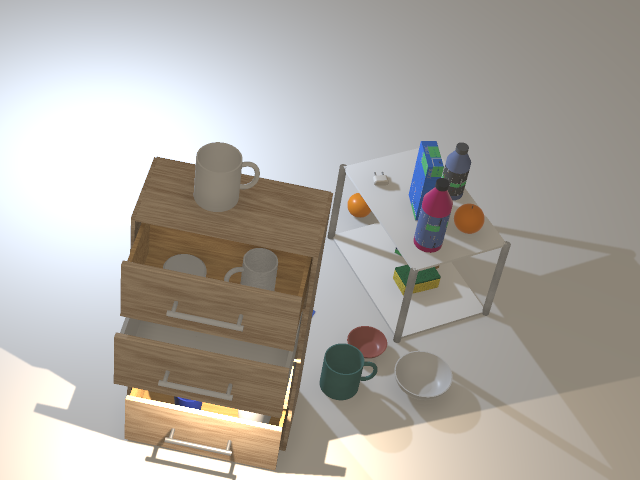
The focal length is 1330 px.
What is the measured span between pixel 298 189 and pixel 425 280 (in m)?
0.770

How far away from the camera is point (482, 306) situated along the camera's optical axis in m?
3.304

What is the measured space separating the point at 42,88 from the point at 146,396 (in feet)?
3.634

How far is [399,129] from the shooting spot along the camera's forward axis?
3.745 metres

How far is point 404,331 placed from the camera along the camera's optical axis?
321.8cm

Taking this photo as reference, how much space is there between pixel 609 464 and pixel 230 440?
34.28 inches

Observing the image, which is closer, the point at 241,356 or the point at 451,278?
the point at 241,356

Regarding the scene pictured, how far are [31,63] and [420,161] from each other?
1285 millimetres

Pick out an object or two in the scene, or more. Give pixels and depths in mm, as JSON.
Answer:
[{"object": "box", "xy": [425, 174], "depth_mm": 3038}, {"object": "mug", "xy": [220, 176], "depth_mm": 2473}]

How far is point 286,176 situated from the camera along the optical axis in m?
3.558

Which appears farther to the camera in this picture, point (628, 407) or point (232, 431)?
point (628, 407)

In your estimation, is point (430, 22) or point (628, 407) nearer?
point (628, 407)

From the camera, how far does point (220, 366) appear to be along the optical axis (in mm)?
2524

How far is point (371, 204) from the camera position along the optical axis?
3.162 m

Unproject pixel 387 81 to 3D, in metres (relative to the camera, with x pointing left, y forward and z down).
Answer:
(-0.197, 3.888, -0.463)

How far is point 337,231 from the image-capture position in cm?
343.7

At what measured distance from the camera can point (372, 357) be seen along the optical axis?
312.5 centimetres

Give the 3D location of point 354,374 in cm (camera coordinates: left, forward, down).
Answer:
(-7.8, 300.1, 30.3)
